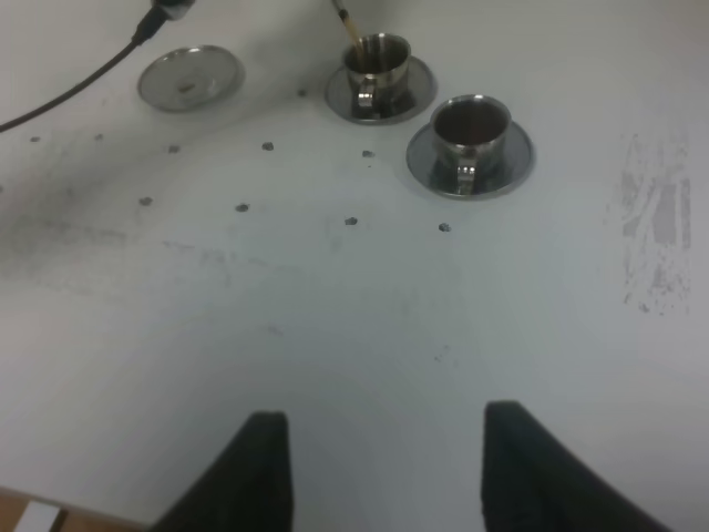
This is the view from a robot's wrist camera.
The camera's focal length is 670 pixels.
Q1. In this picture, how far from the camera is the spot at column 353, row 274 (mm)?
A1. Roughly 461 mm.

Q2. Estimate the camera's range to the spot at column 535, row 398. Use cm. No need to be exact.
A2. Around 38 cm.

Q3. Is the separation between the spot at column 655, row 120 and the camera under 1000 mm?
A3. Yes.

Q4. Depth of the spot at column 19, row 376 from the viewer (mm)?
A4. I'd say 444 mm.

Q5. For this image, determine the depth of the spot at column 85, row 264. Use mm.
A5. I'd estimate 502 mm.

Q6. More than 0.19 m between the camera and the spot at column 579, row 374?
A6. Yes.

